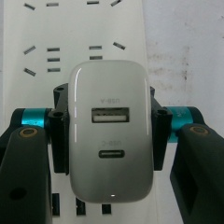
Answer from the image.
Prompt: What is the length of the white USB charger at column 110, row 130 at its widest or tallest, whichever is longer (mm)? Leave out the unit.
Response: 60

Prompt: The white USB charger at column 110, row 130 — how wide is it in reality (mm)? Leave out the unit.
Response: 34

